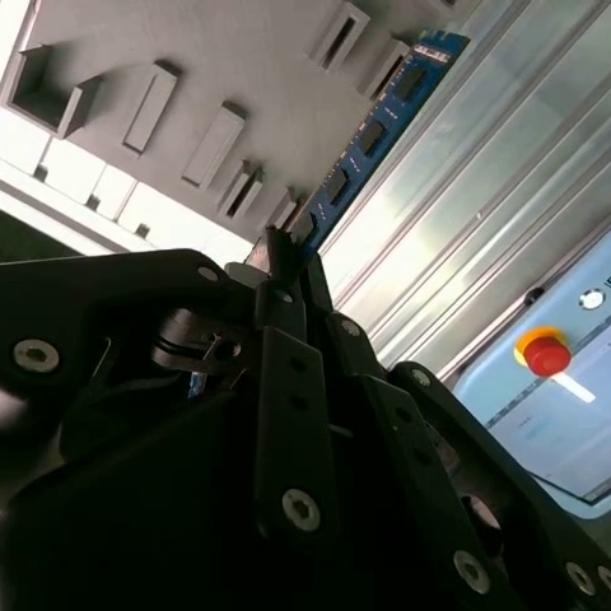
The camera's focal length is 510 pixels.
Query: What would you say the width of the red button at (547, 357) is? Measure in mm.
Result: 28 mm
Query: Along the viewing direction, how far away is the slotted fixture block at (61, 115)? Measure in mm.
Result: 308 mm
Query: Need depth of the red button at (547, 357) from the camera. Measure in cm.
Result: 36.0 cm
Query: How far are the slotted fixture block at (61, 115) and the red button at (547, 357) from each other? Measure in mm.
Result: 368 mm
